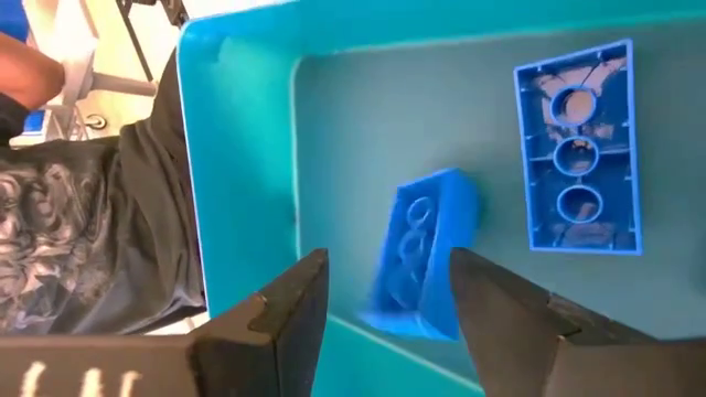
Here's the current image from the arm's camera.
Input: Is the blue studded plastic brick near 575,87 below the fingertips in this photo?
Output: no
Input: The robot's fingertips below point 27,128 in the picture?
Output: yes
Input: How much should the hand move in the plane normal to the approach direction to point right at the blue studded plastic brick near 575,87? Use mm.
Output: 59 right / 50 up
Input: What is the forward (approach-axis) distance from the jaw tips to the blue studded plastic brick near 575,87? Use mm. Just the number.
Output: 22
